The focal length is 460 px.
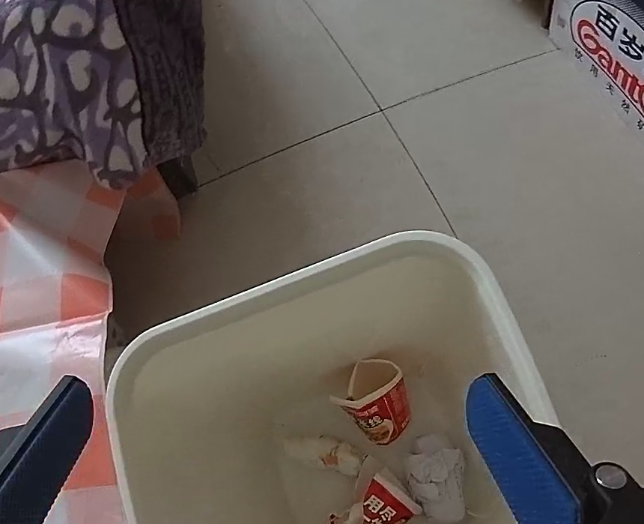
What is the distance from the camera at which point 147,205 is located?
0.55 meters

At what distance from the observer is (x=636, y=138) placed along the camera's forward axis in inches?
20.53

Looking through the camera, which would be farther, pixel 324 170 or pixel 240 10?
pixel 240 10

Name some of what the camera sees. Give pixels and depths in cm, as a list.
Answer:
- red cup [377,405]: 38.7 cm
- red snack wrapper [373,522]: 36.7 cm
- crumpled tissue [436,480]: 38.0 cm
- white wad [320,450]: 40.8 cm
- white trash bin [500,304]: 21.9 cm

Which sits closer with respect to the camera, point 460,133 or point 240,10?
point 460,133

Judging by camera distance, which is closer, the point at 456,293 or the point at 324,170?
the point at 456,293

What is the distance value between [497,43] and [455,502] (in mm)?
633

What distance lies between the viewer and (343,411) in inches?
16.44

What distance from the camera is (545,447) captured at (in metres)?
0.08

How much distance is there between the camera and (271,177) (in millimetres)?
604

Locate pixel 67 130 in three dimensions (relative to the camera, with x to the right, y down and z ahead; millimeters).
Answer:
(-239, -124, 376)

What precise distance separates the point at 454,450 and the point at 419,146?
0.37 metres

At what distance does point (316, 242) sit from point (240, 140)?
207mm

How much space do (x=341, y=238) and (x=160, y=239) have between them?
246 millimetres

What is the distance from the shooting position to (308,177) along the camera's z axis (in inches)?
23.34

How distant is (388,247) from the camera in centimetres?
24.3

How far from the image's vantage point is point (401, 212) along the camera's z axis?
0.55 metres

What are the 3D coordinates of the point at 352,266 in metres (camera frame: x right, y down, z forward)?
(0.016, 0.002, 0.246)
